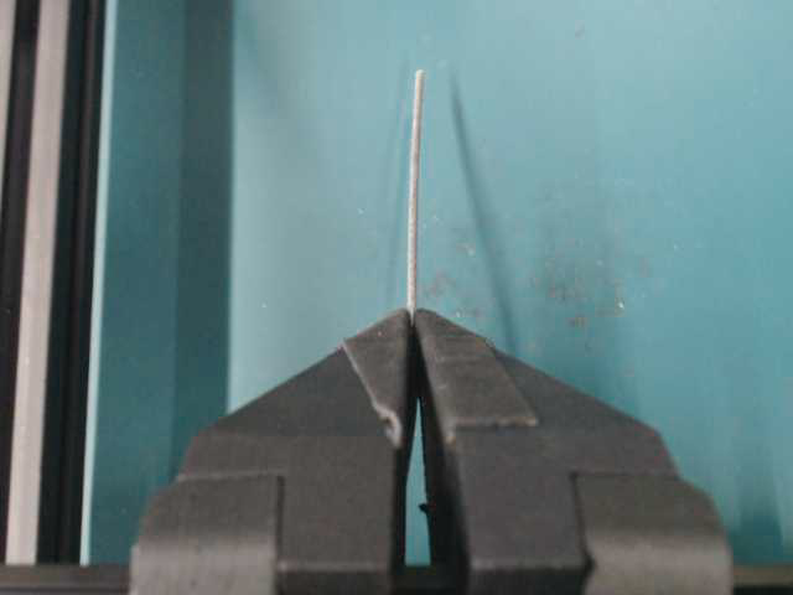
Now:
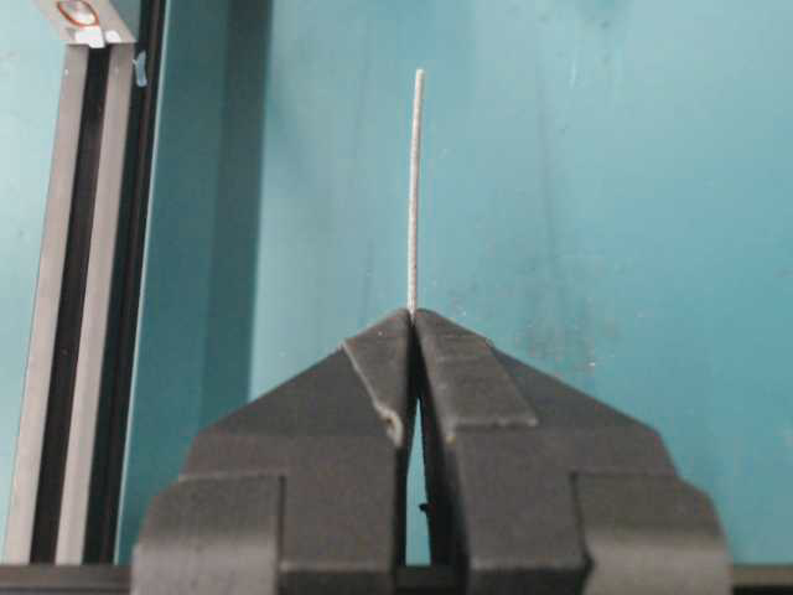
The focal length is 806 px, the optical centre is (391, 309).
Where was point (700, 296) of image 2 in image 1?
[745, 223]
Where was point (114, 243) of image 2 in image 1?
[56, 184]
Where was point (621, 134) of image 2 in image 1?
[648, 37]
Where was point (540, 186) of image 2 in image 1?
[555, 102]
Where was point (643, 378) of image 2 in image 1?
[681, 320]
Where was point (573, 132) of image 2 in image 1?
[591, 36]
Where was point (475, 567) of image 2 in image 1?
on the gripper
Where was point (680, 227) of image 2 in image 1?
[720, 143]
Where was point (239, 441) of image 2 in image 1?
on the gripper
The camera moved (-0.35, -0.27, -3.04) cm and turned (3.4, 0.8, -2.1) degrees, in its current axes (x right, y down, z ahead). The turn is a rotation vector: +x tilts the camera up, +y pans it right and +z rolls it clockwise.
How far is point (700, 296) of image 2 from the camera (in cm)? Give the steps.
Match in image 1: (745, 223)
Lens distortion: small
With the camera's turn undone = (745, 223) rotated by (-3.4, -0.8, 2.1) degrees = (732, 284)
Parallax in x = 732 - 700 = 32 px
Pixels from centre = 732 - 391 = 341 px
Depth = (focal length * move right - pixels from centre * move ahead) / parallax = (806 * (-0.35) - 341 * (-3.04)) / 32 = (-282.1 - (-1036.64)) / 32 = 754.54 / 32 = 23.6 cm
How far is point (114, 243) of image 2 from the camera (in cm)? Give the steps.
Match in image 1: (56, 184)
Lens distortion: small
With the camera's turn undone = (56, 184) rotated by (-3.4, -0.8, 2.1) degrees = (49, 220)
Parallax in x = 49 - 114 = -65 px
Pixels from centre = 49 - 391 = -342 px
Depth = (focal length * move right - pixels from centre * move ahead) / parallax = (806 * (-0.35) - (-342) * (-3.04)) / (-65) = (-282.1 - 1039.68) / (-65) = -1321.78 / (-65) = 20.3 cm
